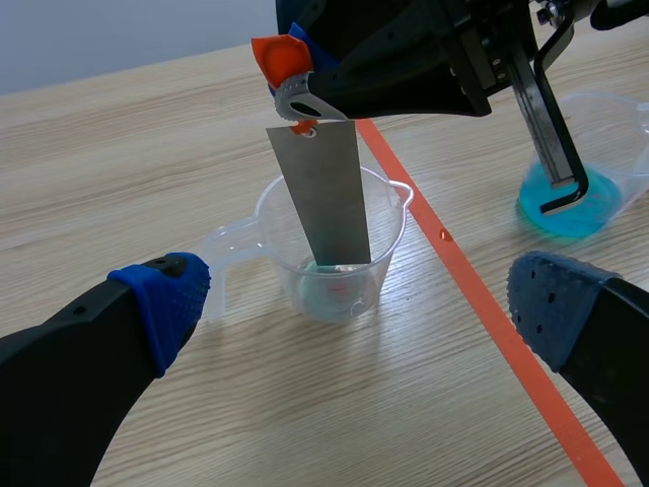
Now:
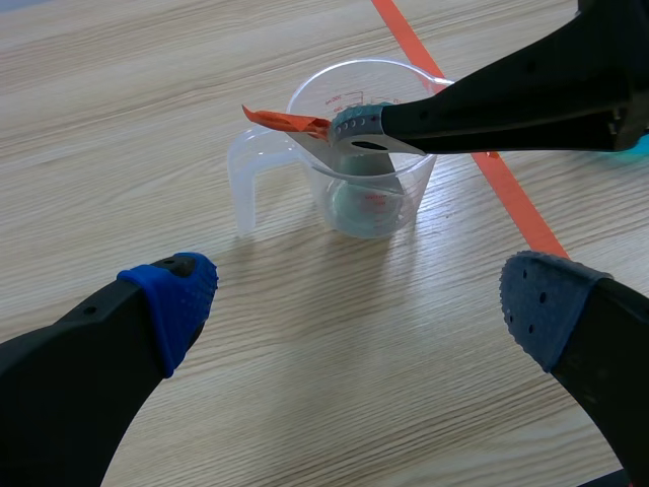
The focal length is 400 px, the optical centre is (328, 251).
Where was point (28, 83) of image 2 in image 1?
[6, 167]
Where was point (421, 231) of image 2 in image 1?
[384, 313]
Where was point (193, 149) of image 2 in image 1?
[166, 233]
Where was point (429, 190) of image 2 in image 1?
[390, 272]
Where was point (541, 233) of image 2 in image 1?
[493, 313]
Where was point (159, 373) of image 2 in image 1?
on the gripper
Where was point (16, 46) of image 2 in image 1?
out of view
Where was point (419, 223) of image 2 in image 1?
[381, 305]
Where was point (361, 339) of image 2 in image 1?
[328, 424]
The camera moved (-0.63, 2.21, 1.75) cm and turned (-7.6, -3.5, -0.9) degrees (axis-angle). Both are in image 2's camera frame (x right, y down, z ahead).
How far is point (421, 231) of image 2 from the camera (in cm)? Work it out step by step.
In image 1: (384, 313)
Lens distortion: small
Without the rotation = (384, 313) rotated by (7.6, 3.5, 0.9) degrees = (408, 261)
Shift in y = 261 - 231 = 30 px
Pixels from centre = 261 - 251 = 10 px
Depth = (focal length * move down - pixels from centre * move ahead) / shift = (400 * 2.21 - 10 * 1.75) / 30 = (884 - 17.5) / 30 = 866.5 / 30 = 28.9 cm
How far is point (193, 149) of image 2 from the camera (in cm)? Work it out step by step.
In image 1: (166, 233)
Lens distortion: small
Without the rotation = (166, 233) rotated by (7.6, 3.5, 0.9) degrees = (192, 178)
Shift in y = 178 - 149 = 29 px
Pixels from centre = 178 - 251 = -73 px
Depth = (focal length * move down - pixels from centre * move ahead) / shift = (400 * 2.21 - (-73) * 1.75) / 29 = (884 - (-127.75)) / 29 = 1011.75 / 29 = 34.9 cm
